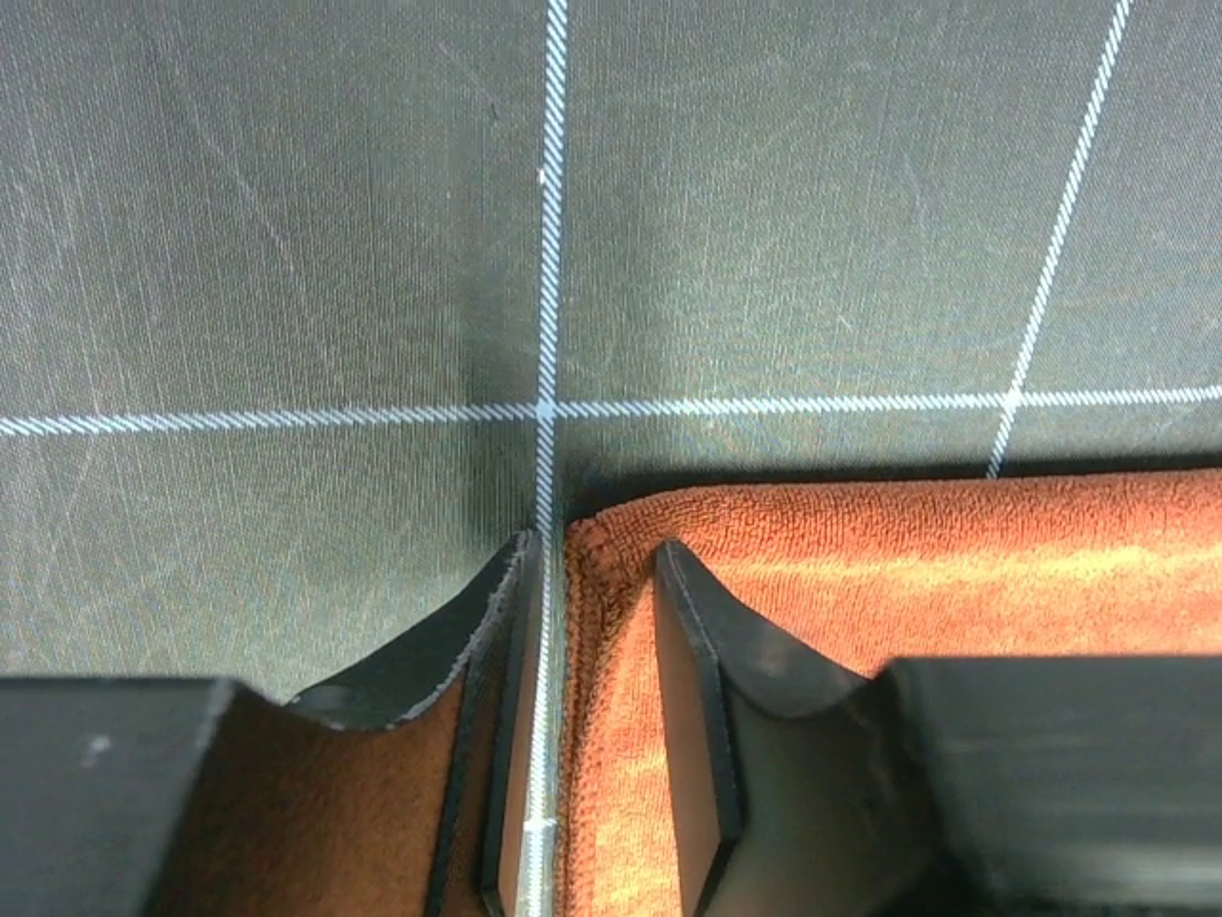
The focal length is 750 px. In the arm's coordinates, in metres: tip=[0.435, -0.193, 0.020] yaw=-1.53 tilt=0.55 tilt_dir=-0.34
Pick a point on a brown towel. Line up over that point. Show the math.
Brown towel: pixel (1054, 564)
Going straight down, the gripper lands at: (596, 554)
Gap right in the picture: about 0.107 m
Gap up in the picture: about -0.011 m
Picture right, in the arm's axes = (cos(yaw), sin(yaw)) = (cos(-1.53), sin(-1.53)) = (0.041, -0.999)
Picture up, in the arm's axes = (-sin(yaw), cos(yaw)) = (0.999, 0.041)
Move = gap right * picture right + gap up * picture up = 0.107 * (0.041, -0.999) + (-0.011) * (0.999, 0.041) = (-0.007, -0.107) m
New position = tip + move = (0.435, -0.193) + (-0.007, -0.107) = (0.428, -0.300) m
Distance to move = sqrt((-0.007)^2 + (-0.107)^2) = 0.107 m
Lined up before the move (within 0.02 m)? 0.107 >= 0.02, so no
